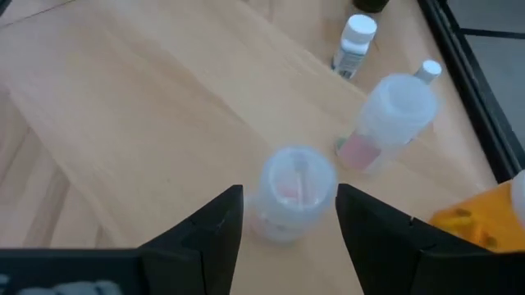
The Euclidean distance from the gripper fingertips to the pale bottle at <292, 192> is 0.8 centimetres.
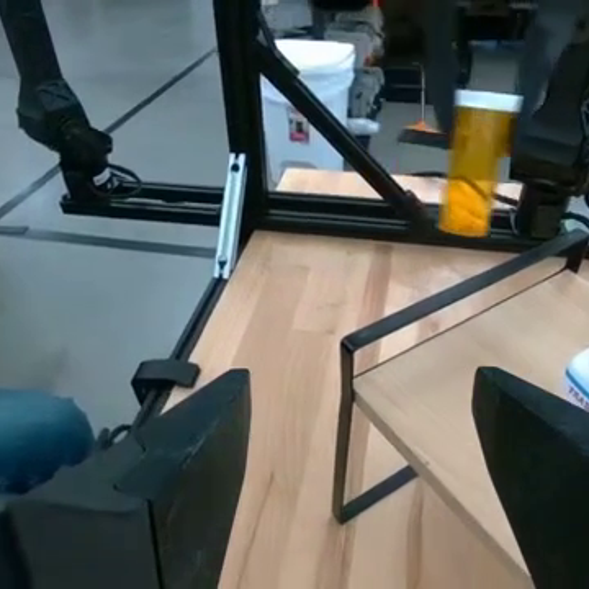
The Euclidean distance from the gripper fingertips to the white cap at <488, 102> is 16.2 centimetres.
